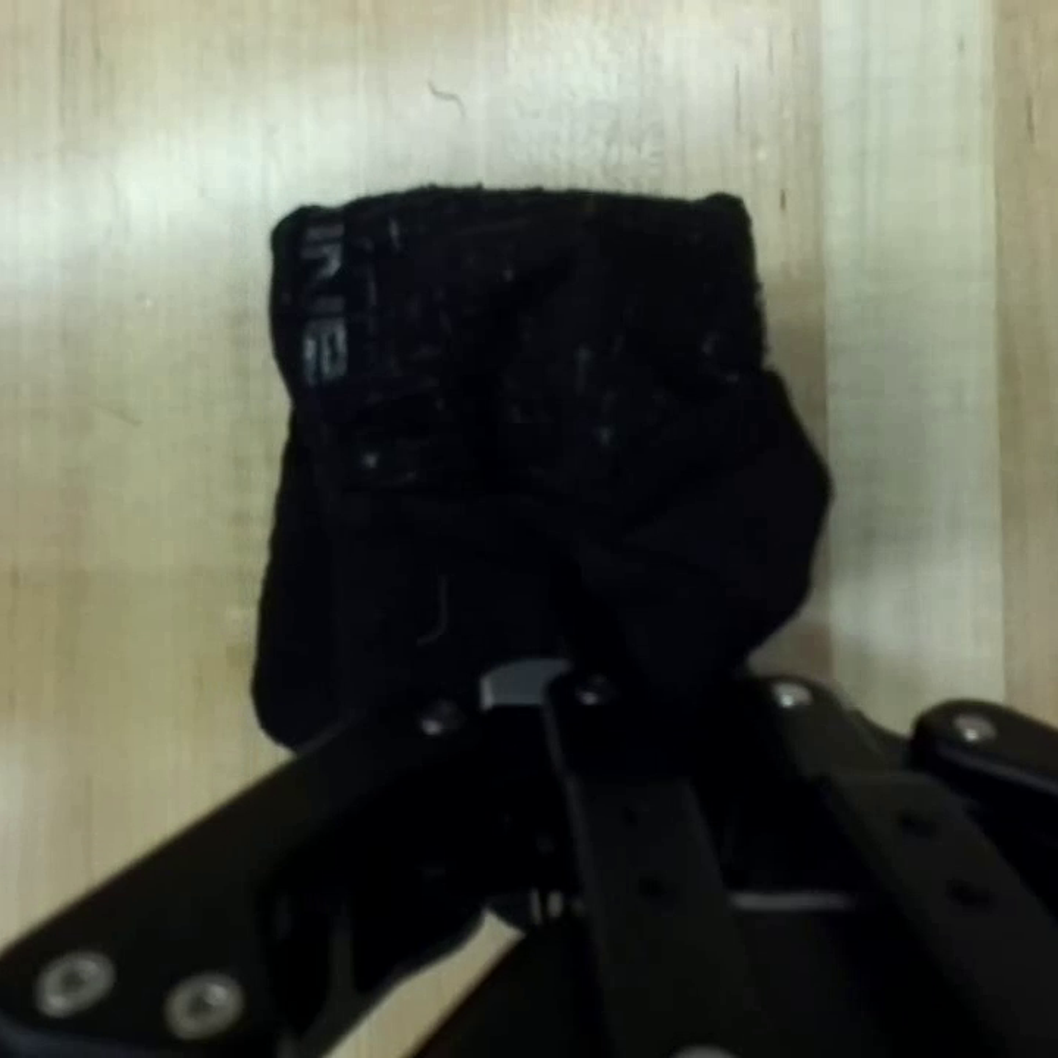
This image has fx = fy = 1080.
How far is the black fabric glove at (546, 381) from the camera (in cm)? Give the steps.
Actual size ~ 5.9 cm
Edges: (539, 655), (551, 193)
Size in pixels = sqrt((551 - 539)**2 + (655 - 193)**2) = 462 px
Distance from the camera = focal length * actual size / size in pixels = 1080 * 5.9 / 462 = 13.8 cm
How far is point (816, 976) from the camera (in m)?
0.086
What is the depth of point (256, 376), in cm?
19.8
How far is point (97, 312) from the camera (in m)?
0.204
